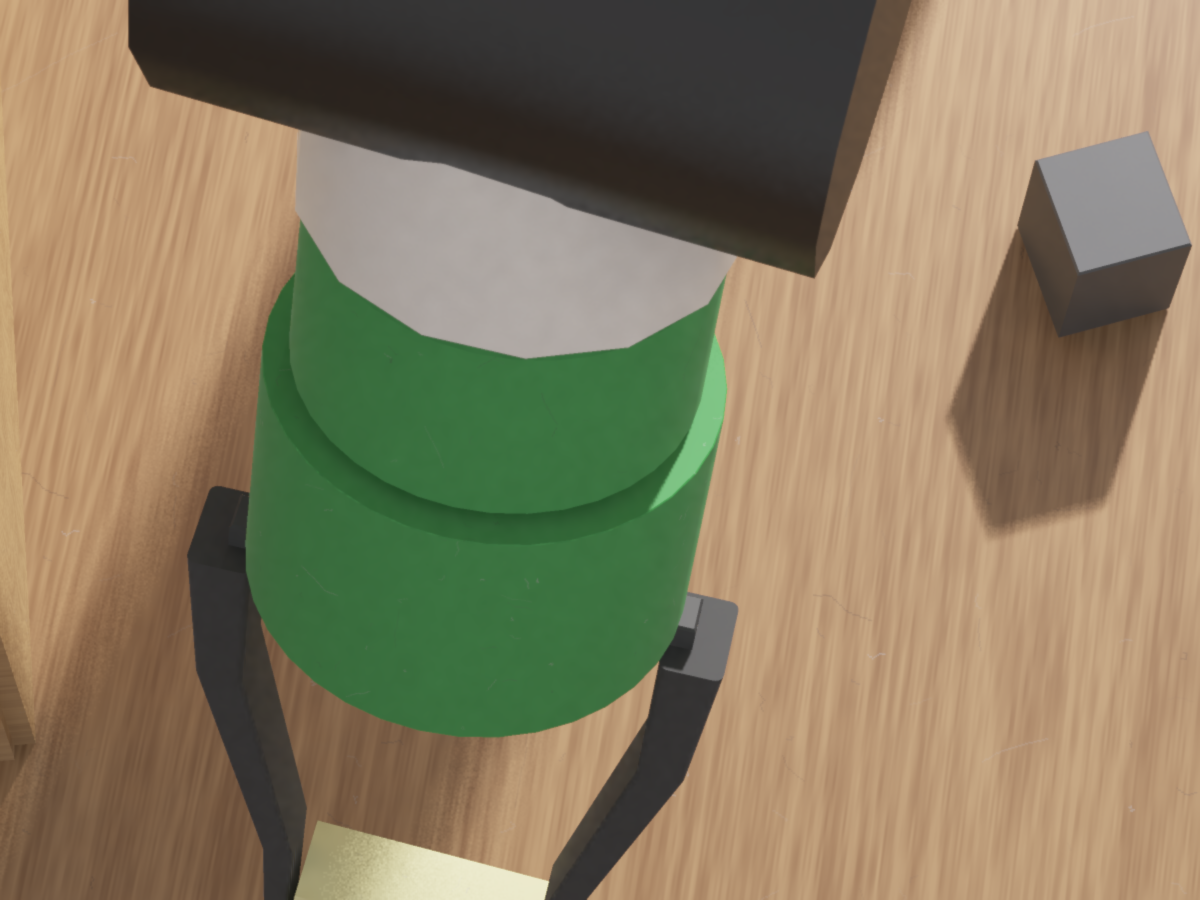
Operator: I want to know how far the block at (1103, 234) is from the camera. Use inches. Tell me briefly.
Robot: It's about 38.2 inches away.
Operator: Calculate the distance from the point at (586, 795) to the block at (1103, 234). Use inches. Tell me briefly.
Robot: Roughly 7.0 inches.
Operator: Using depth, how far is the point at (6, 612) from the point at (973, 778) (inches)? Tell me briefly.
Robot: 8.9 inches
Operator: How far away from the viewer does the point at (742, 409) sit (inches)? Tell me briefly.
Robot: Estimated at 39.0 inches.
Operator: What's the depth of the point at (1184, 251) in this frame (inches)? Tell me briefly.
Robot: It's roughly 38.3 inches from the lens.
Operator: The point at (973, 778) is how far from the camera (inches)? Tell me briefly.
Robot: About 37.7 inches.
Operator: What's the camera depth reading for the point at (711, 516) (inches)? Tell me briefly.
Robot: It's about 38.6 inches away.
